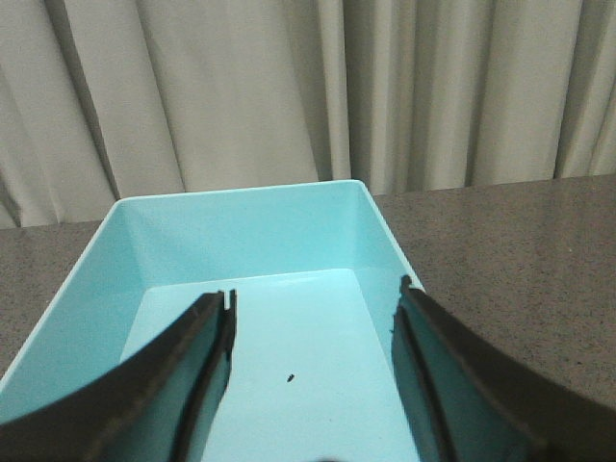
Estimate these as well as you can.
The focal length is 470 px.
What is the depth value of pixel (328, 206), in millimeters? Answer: About 471 millimeters
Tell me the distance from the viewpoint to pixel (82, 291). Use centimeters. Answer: About 34.6 centimeters
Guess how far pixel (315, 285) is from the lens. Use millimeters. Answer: About 480 millimeters
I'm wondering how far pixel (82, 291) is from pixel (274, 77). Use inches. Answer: About 14.0 inches
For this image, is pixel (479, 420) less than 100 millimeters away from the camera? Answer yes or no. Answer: Yes
